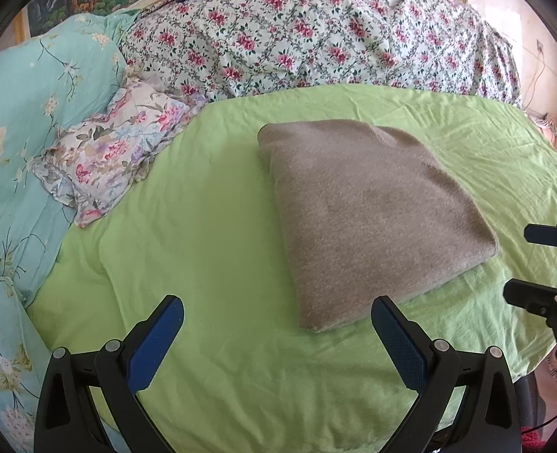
| the surface at (331,376) observed depth | 15.3 centimeters. |
| Euclidean the surface at (460,273)–the surface at (328,394) | 17.2 centimeters. |
| which farther the surface at (319,320) vs the surface at (139,87) | The surface at (139,87). |
| closest between the surface at (279,346) and the surface at (328,394) | The surface at (328,394). |
